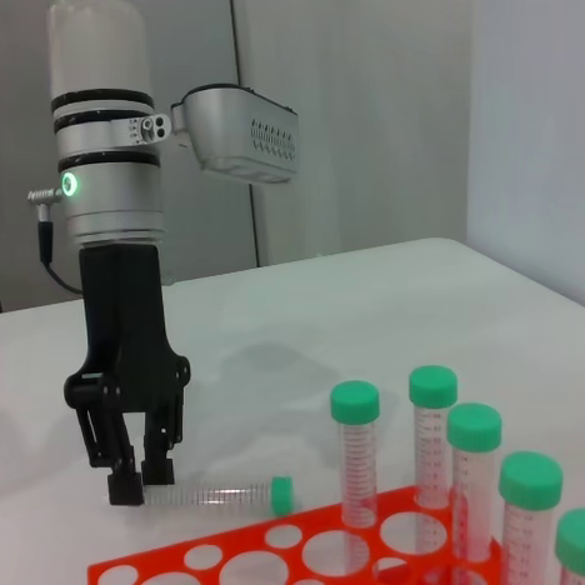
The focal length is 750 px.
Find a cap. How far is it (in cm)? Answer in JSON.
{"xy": [530, 481], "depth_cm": 26.0}
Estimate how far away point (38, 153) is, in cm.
211.1
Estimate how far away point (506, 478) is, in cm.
26.6
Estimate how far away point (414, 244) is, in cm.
89.3
